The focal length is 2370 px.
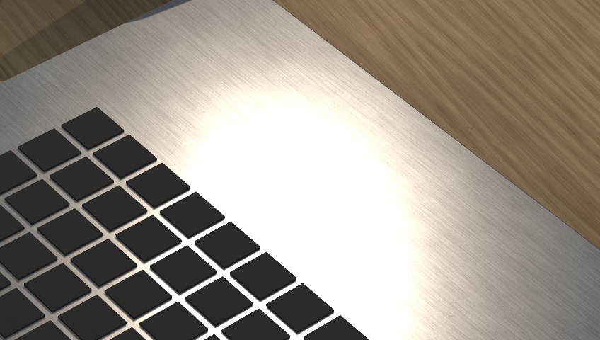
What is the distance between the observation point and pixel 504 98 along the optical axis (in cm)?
88.4

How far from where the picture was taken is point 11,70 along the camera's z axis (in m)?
0.885

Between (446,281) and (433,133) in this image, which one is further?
(433,133)

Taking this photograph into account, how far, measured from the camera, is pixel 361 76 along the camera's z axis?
0.872 meters

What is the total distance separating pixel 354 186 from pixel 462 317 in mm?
71

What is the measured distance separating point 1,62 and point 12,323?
0.490 feet

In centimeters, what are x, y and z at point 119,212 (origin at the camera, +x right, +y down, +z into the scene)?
(-6.2, 1.5, 81.1)

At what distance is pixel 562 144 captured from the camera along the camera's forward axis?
0.866 meters

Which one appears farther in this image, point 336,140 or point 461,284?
point 336,140

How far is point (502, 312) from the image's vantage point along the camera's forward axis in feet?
2.574

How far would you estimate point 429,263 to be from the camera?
800 mm

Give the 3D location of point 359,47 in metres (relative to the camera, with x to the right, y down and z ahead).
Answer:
(0.023, -0.047, 0.903)

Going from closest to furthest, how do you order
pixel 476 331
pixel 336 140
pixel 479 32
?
pixel 476 331 → pixel 336 140 → pixel 479 32

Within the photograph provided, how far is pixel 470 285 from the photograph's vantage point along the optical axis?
0.793 m

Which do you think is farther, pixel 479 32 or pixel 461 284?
pixel 479 32

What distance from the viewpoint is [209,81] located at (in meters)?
0.866

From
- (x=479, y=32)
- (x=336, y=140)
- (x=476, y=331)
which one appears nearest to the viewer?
(x=476, y=331)

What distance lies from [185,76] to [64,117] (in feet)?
0.161

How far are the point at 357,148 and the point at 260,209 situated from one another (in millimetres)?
48

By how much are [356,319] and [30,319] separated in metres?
0.107

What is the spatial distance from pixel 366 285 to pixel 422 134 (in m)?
0.080

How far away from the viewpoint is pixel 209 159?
835 millimetres

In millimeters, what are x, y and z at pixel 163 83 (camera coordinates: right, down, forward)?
(-50, -31, 864)
